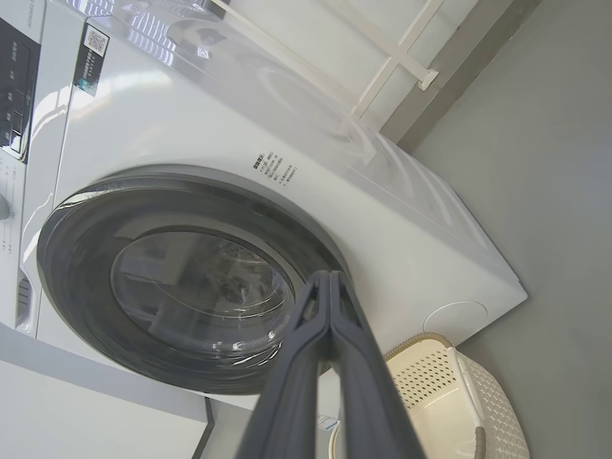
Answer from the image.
The 3D distance between the surface at (459, 139) and the surface at (412, 98) comes to 280 mm.
The surface at (412, 98) appears at a camera distance of 1063 mm.
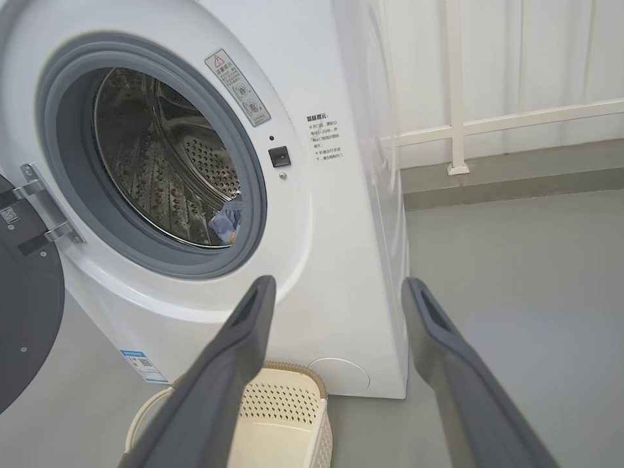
The 3D distance between the surface at (377, 257) and the surface at (311, 396) comes to 255 mm.
The surface at (420, 126) appears at a camera distance of 1005 mm.
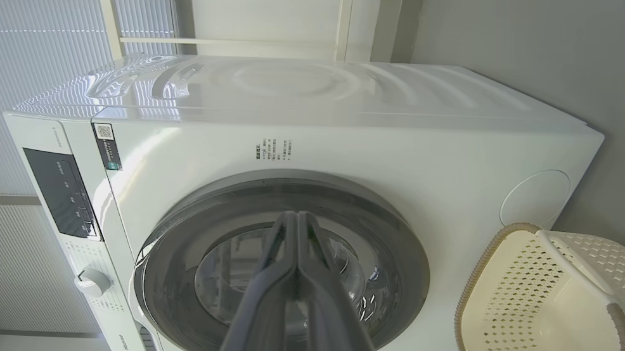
The 3D distance between the surface at (373, 216) and the surface at (556, 190) comes to 277 mm.
The surface at (458, 314) appears at a camera distance of 548 mm.
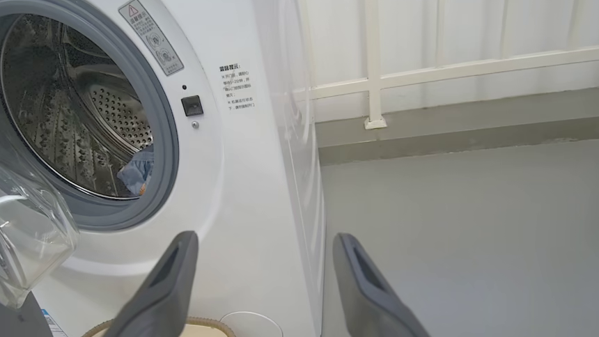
The 3D distance between the surface at (226, 120) and the surface at (428, 122) comes to 967 mm.
The surface at (376, 99) appears at a camera distance of 1117 mm.
